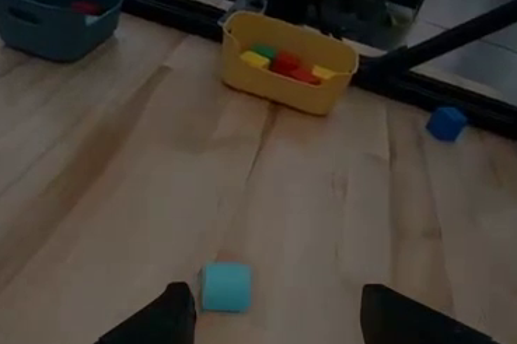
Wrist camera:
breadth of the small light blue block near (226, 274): 30 mm
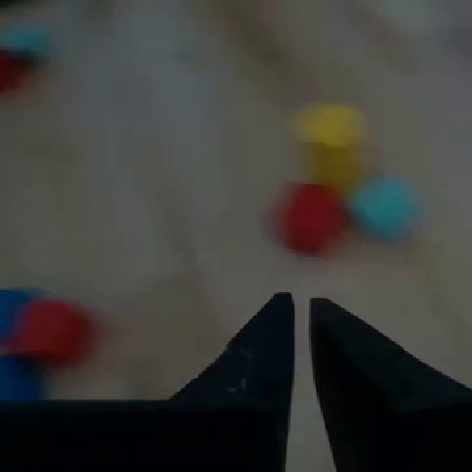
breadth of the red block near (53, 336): 41 mm
